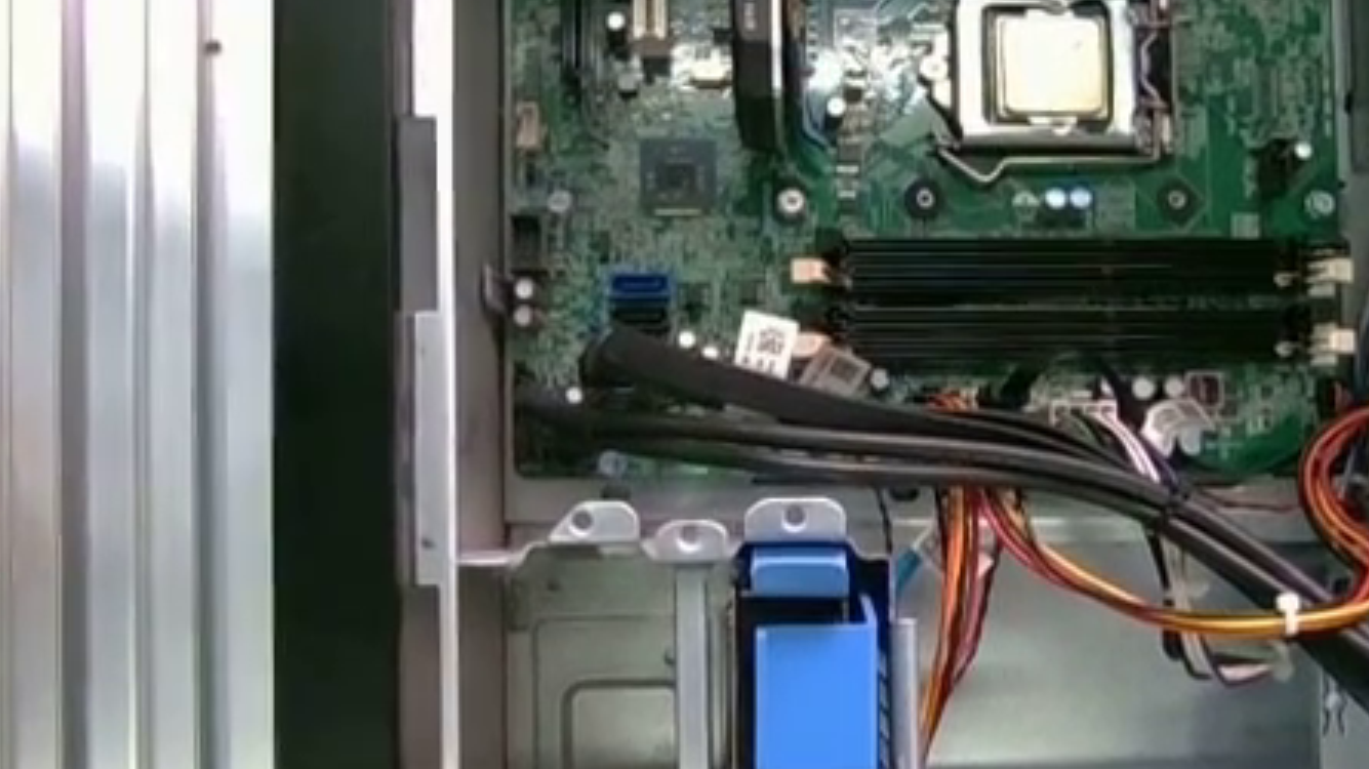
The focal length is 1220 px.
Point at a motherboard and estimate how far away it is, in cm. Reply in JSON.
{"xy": [924, 84], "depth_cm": 35.6}
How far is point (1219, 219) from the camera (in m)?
0.360
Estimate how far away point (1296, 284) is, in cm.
35.0
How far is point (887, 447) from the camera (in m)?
0.280
